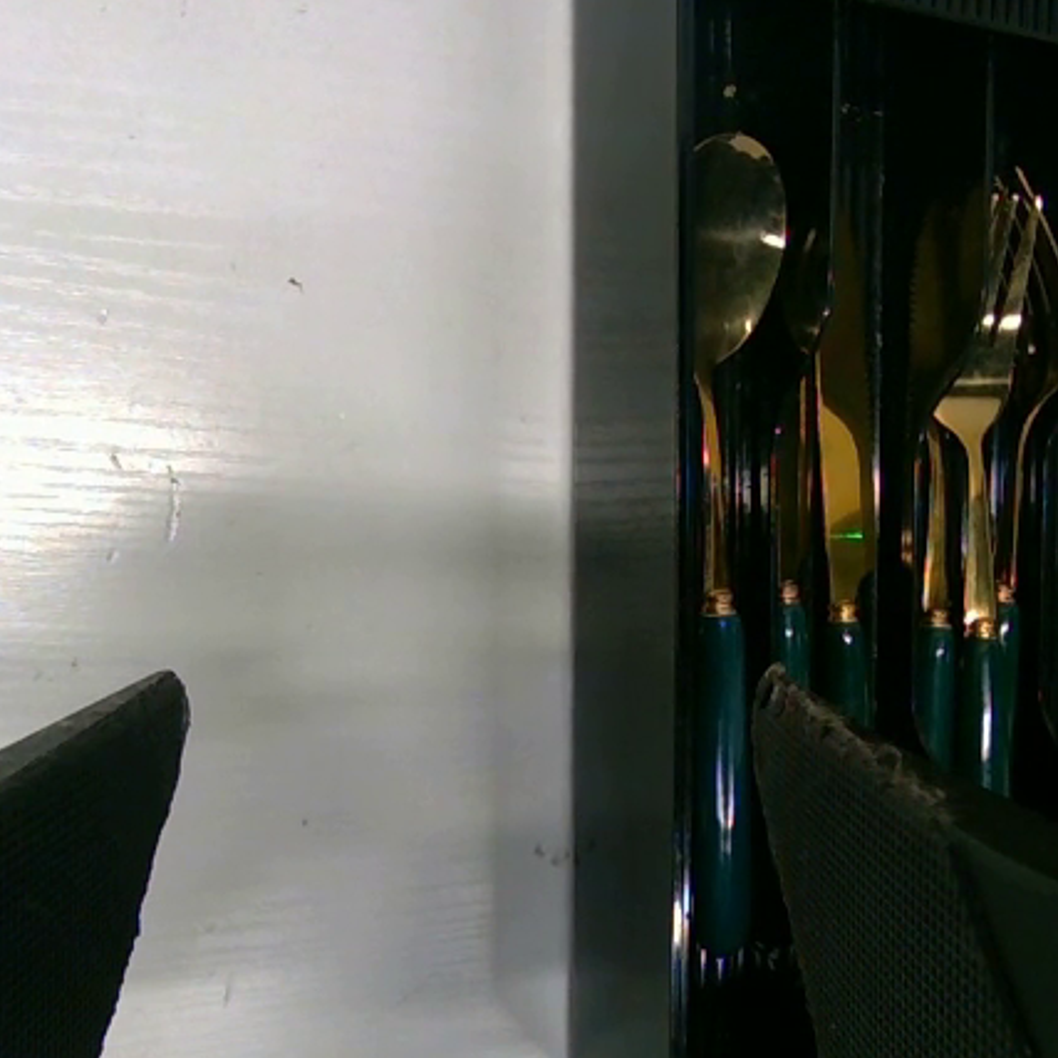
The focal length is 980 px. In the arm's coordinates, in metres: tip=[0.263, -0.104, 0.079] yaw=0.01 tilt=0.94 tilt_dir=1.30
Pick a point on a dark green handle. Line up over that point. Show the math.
Dark green handle: pixel (727, 801)
Spot straight below the gripper: (367, 657)
Offset right in the image: about 0.078 m
Offset up in the image: about -0.033 m
Image right, in the arm's axes = (cos(yaw), sin(yaw)) = (cos(0.01), sin(0.01)) = (1.000, 0.010)
Image up, in the arm's axes = (-sin(yaw), cos(yaw)) = (-0.010, 1.000)
Move = offset right * image right + offset up * image up = 0.078 * (1.000, 0.010) + (-0.033) * (-0.010, 1.000) = (0.078, -0.032) m
New position = tip + move = (0.263, -0.104) + (0.078, -0.032) = (0.341, -0.136) m
Length of the move = sqrt(0.078^2 + (-0.032)^2) = 0.084 m
Lined up to begin with (within 0.02 m)? 0.084 >= 0.02, so no
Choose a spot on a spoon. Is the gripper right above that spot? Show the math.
Spoon: pixel (737, 224)
Spot straight below the gripper: (367, 657)
Offset right in the image: about 0.068 m
Offset up in the image: about 0.091 m
Image right, in the arm's axes = (cos(yaw), sin(yaw)) = (cos(0.01), sin(0.01)) = (1.000, 0.010)
Image up, in the arm's axes = (-sin(yaw), cos(yaw)) = (-0.010, 1.000)
Move = offset right * image right + offset up * image up = 0.068 * (1.000, 0.010) + 0.091 * (-0.010, 1.000) = (0.067, 0.092) m
New position = tip + move = (0.263, -0.104) + (0.067, 0.092) = (0.330, -0.012) m
Length of the move = sqrt(0.067^2 + 0.092^2) = 0.114 m
Lined up (within 0.02 m)? 0.114 >= 0.02, so no
